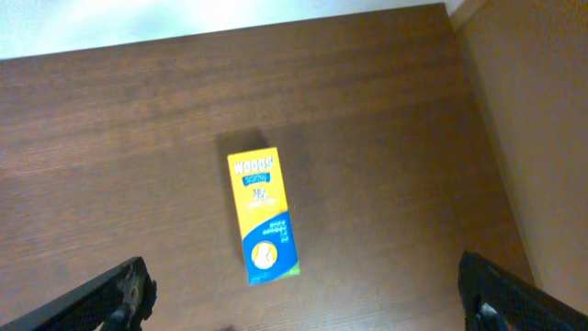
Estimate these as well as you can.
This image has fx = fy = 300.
how far in front of the tool tip is the yellow box at (254, 165), along the approach
=> 23.2 cm
How far do I need to slide sideways to line up with the yellow box at (254, 165)?
=> Left: 4.3 cm
